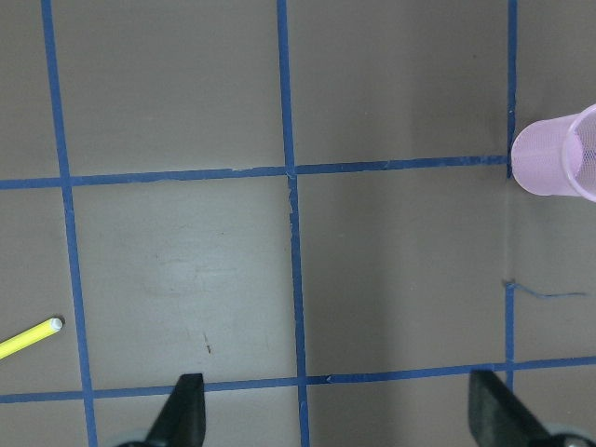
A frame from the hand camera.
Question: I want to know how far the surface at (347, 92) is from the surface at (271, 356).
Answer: 30.4 centimetres.

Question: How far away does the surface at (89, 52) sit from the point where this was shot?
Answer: 44.8 centimetres.

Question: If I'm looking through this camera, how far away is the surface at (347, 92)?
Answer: 46.2 centimetres.

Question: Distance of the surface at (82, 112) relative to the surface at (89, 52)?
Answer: 6.2 centimetres.

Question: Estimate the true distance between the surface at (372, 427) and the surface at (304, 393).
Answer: 9.0 centimetres.

